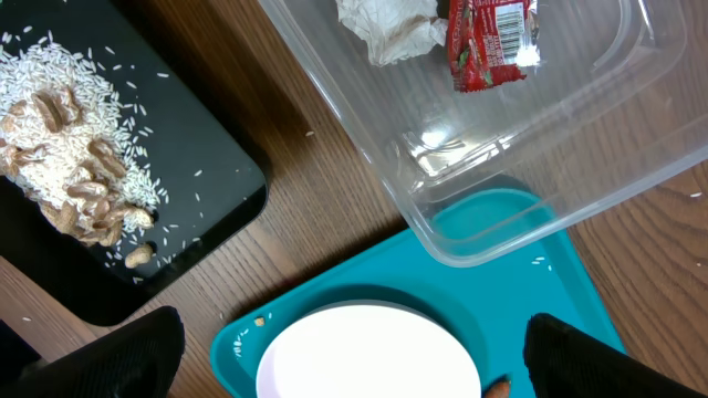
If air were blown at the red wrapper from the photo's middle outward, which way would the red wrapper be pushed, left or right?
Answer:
right
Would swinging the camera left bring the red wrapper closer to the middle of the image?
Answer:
no
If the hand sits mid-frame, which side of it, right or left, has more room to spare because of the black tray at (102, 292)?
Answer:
right
